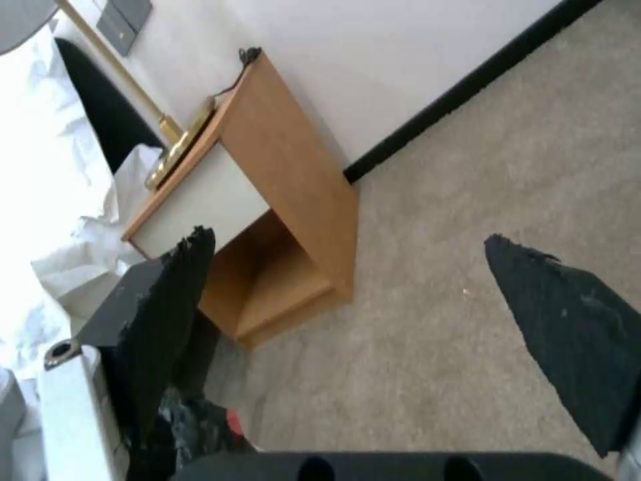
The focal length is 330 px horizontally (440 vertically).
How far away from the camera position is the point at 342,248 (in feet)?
2.825

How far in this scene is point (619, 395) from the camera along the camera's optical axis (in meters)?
0.069

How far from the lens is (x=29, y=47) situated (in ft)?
2.911

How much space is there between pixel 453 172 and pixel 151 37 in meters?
0.886

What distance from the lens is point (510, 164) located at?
0.687 meters

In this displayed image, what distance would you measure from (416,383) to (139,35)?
3.331ft

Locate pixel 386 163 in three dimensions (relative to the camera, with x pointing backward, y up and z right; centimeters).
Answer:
(-102.4, 18.6, 20.4)

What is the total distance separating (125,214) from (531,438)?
1000 millimetres

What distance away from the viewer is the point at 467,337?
0.565m

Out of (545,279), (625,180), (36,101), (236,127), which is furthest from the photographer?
(36,101)

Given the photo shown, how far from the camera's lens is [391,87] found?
92.3 cm

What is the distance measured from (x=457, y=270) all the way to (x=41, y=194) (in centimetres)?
103.1

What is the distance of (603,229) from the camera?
0.498 metres

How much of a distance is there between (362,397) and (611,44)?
29.24 inches

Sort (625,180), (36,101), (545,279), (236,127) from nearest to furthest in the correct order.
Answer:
(545,279), (625,180), (236,127), (36,101)

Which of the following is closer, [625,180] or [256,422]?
[625,180]

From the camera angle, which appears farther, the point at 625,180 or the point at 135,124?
the point at 135,124

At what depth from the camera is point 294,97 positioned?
89.8 centimetres

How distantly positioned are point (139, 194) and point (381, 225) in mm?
715

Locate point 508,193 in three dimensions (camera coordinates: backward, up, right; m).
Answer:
(-0.654, 0.074, 0.378)

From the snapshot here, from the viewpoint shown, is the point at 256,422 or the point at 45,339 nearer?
the point at 45,339

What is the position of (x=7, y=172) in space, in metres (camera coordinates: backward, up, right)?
(-0.848, 0.137, -0.828)

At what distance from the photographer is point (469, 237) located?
666mm
